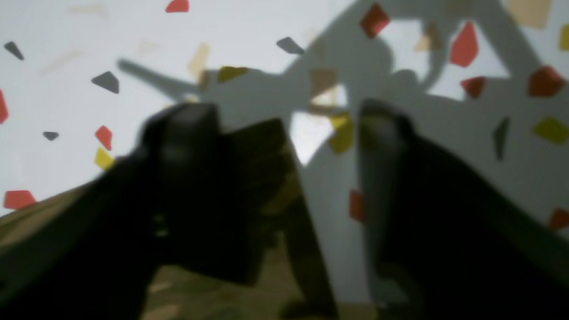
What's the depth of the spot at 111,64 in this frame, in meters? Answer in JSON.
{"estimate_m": 0.120}

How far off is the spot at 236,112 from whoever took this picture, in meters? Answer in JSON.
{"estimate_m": 0.120}

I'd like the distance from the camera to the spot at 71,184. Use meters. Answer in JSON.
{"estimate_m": 0.133}

